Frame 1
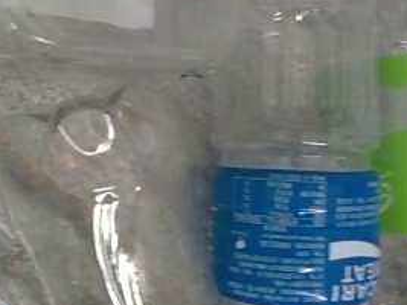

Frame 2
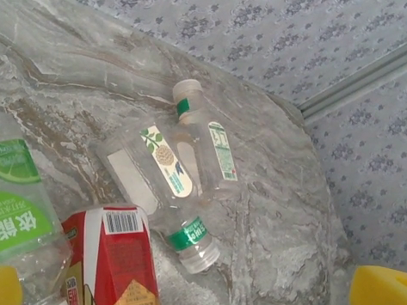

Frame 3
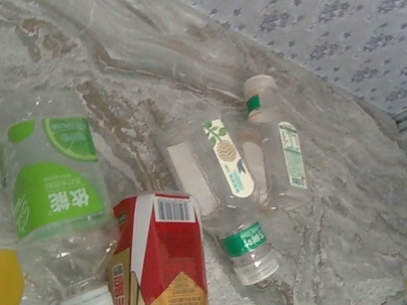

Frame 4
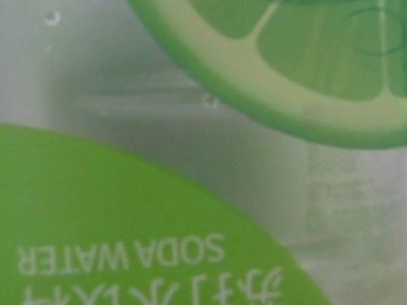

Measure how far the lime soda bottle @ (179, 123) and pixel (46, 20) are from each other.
1.5 cm
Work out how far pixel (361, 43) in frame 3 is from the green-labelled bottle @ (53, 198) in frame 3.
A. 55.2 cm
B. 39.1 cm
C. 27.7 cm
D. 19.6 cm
A
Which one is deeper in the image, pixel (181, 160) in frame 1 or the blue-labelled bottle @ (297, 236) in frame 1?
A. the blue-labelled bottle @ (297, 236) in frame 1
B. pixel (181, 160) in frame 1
B
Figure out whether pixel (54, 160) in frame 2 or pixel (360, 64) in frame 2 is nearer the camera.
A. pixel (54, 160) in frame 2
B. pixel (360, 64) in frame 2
A
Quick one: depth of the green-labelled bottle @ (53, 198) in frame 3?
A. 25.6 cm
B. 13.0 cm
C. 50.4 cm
A
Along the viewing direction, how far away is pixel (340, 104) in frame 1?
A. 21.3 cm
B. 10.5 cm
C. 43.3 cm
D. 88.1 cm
A
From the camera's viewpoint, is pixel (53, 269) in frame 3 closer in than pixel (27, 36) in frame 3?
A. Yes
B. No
A
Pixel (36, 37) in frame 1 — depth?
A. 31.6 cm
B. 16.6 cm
B
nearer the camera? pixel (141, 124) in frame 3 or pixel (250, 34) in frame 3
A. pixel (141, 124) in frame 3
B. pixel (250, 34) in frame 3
A
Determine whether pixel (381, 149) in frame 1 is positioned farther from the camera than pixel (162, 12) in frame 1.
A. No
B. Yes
B
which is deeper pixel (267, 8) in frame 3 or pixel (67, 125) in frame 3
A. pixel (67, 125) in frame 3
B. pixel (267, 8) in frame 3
B
